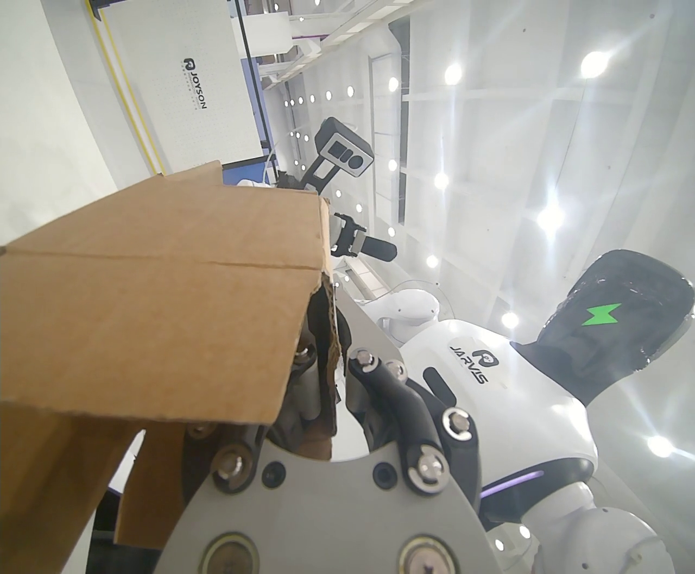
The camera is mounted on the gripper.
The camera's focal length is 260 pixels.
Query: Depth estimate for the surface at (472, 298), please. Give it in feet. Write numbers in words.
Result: Sixteen feet.
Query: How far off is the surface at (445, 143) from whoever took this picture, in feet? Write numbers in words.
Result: Fourteen feet.
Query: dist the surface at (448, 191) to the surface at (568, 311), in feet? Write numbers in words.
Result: Sixteen feet.
